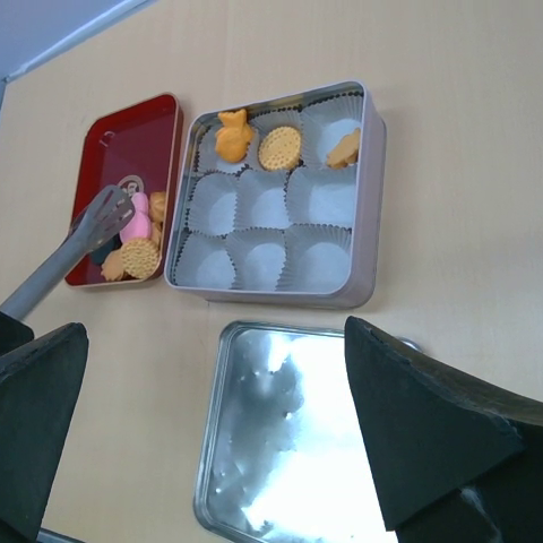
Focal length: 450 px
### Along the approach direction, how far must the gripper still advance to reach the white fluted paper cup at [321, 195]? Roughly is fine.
approximately 233mm

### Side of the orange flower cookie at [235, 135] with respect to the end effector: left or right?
right

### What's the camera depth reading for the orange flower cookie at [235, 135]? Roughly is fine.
approximately 442mm

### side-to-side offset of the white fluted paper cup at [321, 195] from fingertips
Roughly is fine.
right 90mm

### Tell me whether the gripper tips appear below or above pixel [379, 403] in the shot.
above

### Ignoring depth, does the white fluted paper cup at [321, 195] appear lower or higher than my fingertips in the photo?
higher

